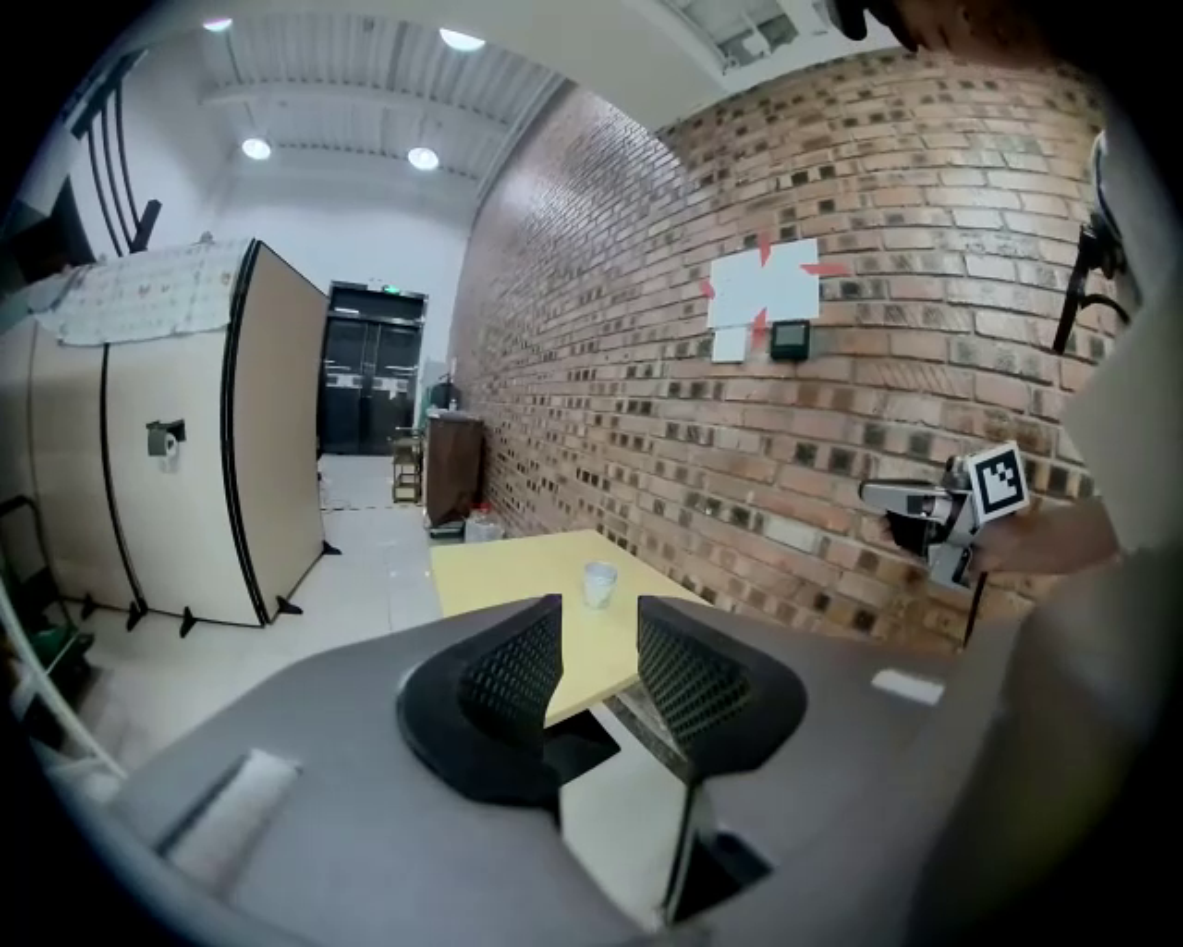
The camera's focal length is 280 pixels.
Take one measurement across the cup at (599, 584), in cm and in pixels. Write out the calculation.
Real span ≈ 10.7 cm
Edge pixels: (599, 563), (599, 609)
Span in the image = 609 - 563 = 46 px
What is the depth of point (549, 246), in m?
1.50
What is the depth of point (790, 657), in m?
0.05
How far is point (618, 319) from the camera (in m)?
1.00
